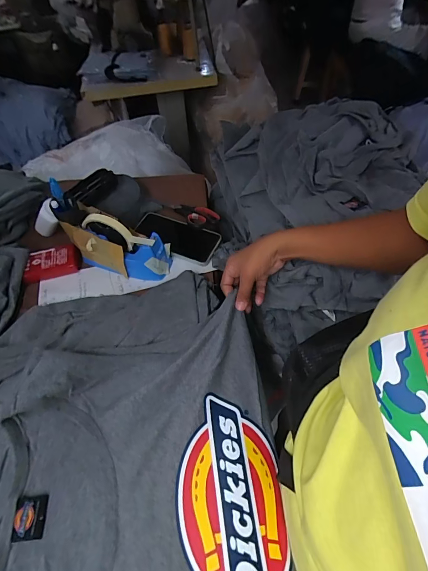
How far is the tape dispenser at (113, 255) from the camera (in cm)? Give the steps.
Endpoints: (60, 225), (172, 261)
True size ≈ 20.0 cm
Size in the image = √((172 - 60)² + (261 - 225)²) = 118 px
Focal length ≈ 320 px
Depth = focal length × true size / size in the image = 320 × 20.0 / 118 = 54.2 cm
